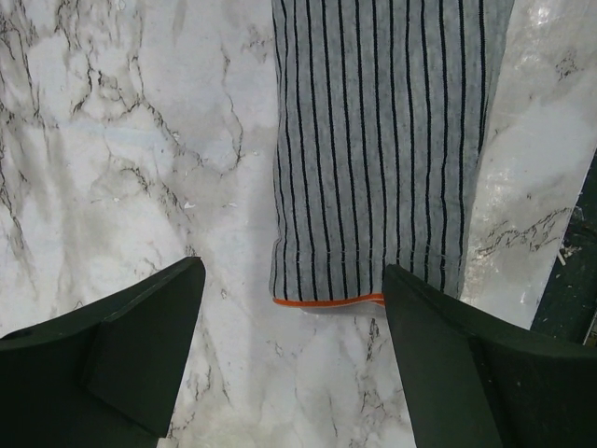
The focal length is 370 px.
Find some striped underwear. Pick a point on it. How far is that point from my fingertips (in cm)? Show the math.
Where the fingertips would meet: at (285, 274), depth ≈ 14.9 cm
Striped underwear: at (388, 81), depth ≈ 15.0 cm
Ahead = object depth − fingertip depth = 15.0 − 14.9 = 0.1 cm
Right of the fingertips ≈ 4.3 cm
Down from the fingertips ≈ -7.9 cm
Distance = √(ahead² + right² + down²) = √(0.1² + 4.3² + (-7.9)²) = 9.0 cm
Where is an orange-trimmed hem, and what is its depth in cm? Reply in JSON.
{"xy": [371, 298], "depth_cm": 17.3}
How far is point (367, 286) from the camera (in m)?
0.171
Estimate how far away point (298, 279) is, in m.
0.179
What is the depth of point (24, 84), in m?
0.201
